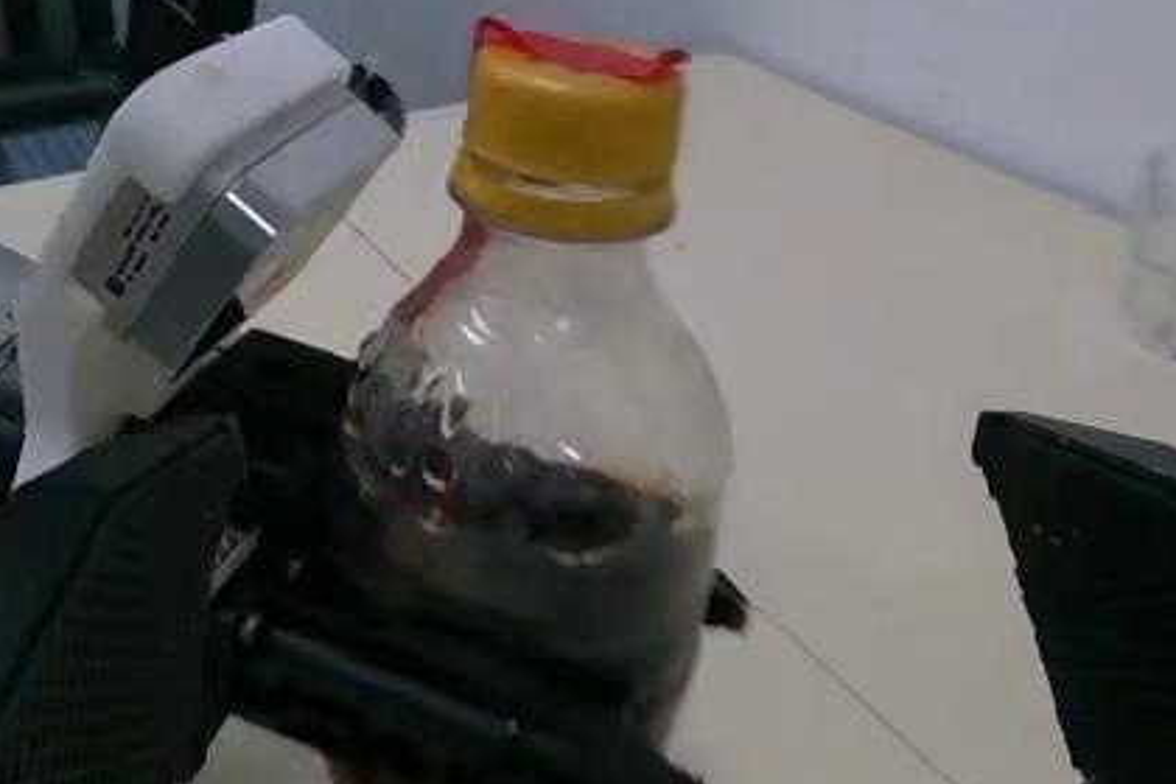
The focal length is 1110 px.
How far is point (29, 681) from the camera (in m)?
0.06
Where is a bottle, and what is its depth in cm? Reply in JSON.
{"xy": [533, 415], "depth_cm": 14.7}
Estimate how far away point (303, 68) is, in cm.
15.2
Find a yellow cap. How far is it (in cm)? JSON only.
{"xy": [572, 133], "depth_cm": 13.0}
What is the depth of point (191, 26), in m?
0.88
